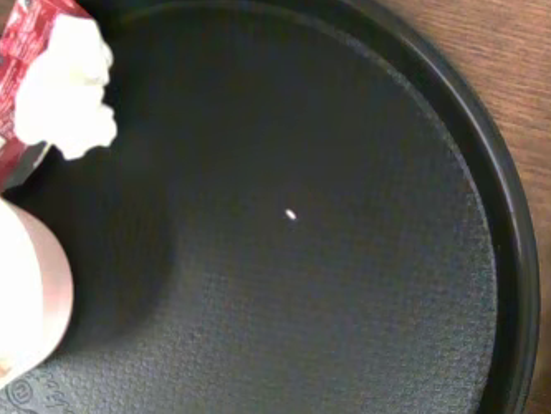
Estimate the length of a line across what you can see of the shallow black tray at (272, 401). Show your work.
Actual size ~ 28.3 cm
Endpoints: (42, 219), (524, 399)
Size in the image = sqrt((524 - 42)**2 + (399 - 219)**2) = 515 px
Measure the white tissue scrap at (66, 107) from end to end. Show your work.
Actual size ~ 7.2 cm
Endpoints: (66, 15), (66, 158)
Size in the image = 158 - 15 = 143 px
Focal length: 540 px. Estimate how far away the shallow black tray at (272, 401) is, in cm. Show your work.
Distance = focal length * actual size / size in the image = 540 * 28.3 / 515 = 29.7 cm
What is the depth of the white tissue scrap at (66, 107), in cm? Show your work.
Distance = focal length * actual size / size in the image = 540 * 7.2 / 143 = 27.2 cm
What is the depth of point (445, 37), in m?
0.277
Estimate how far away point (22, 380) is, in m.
0.323
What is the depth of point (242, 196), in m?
0.295
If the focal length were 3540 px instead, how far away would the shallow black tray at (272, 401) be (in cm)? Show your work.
Distance = focal length * actual size / size in the image = 3540 * 28.3 / 515 = 194.5 cm
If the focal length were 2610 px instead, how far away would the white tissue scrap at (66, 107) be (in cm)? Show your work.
Distance = focal length * actual size / size in the image = 2610 * 7.2 / 143 = 131.4 cm
